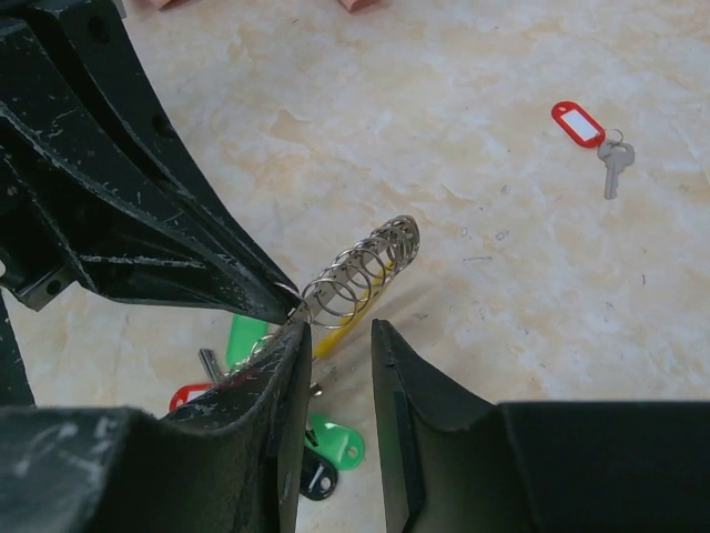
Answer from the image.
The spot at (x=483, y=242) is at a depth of 29.4 cm.
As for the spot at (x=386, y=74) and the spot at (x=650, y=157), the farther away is the spot at (x=386, y=74).
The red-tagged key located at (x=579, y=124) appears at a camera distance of 32.8 cm.
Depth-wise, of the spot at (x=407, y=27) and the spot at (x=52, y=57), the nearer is the spot at (x=52, y=57).
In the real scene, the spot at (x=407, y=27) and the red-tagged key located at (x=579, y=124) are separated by 18.0 cm, point to point.
